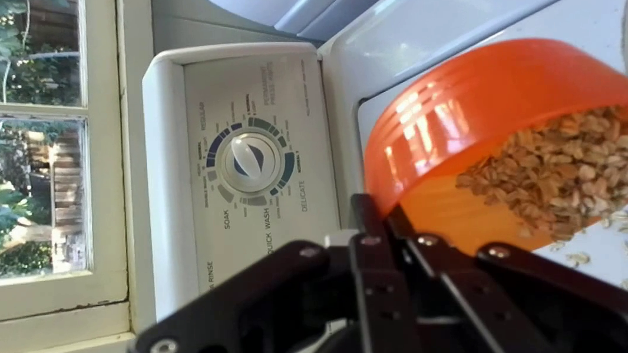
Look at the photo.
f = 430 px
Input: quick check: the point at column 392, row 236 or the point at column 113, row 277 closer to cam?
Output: point at column 392, row 236
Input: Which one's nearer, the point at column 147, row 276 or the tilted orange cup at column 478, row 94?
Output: tilted orange cup at column 478, row 94
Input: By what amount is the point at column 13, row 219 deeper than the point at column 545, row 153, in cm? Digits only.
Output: 43.0
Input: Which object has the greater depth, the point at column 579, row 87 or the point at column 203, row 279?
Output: point at column 203, row 279
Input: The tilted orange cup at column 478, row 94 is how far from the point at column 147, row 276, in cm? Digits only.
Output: 57.7
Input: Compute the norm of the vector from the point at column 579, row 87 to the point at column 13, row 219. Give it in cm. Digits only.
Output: 70.2
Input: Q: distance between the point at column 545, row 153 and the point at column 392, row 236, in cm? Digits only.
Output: 8.0
